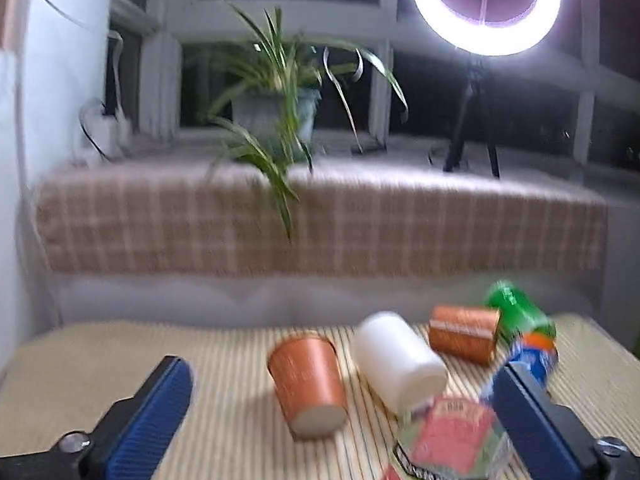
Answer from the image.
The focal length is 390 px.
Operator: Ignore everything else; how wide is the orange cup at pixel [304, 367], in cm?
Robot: ~6.1 cm
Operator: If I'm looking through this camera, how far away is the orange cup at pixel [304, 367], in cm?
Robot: ~34.4 cm
